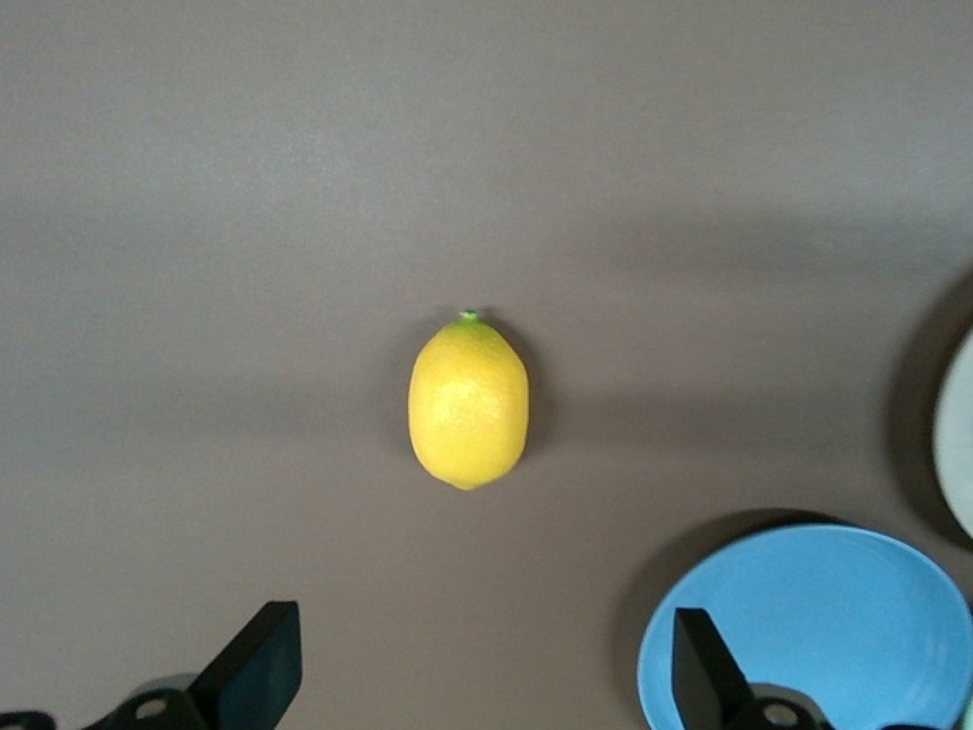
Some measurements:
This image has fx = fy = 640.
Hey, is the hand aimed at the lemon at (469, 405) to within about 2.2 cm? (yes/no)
No.
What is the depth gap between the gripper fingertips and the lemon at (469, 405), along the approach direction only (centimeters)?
About 14.3 cm.
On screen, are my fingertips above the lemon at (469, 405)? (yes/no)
No.
